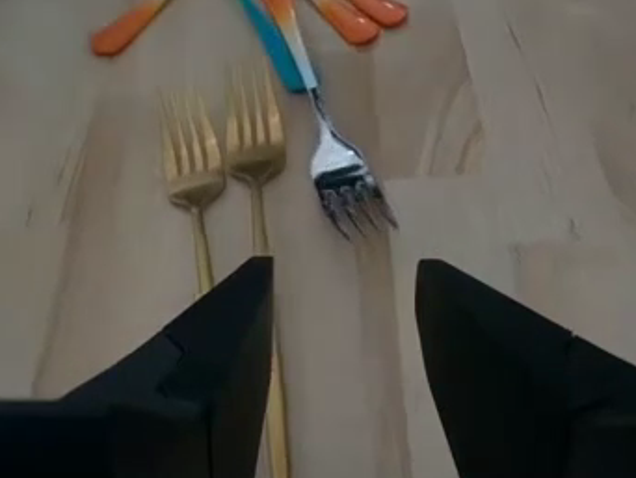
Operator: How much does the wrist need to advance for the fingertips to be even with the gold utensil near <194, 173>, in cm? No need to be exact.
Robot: 16 centimetres
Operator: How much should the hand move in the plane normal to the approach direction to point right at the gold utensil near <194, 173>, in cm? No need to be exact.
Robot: left 6 centimetres; down 3 centimetres
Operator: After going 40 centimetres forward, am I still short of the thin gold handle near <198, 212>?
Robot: no
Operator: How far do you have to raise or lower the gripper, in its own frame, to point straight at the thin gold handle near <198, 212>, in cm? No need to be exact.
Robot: down 4 centimetres
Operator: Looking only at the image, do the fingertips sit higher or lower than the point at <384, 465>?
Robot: higher
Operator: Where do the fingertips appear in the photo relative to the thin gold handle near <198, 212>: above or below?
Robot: below
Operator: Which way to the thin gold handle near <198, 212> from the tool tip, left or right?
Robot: left
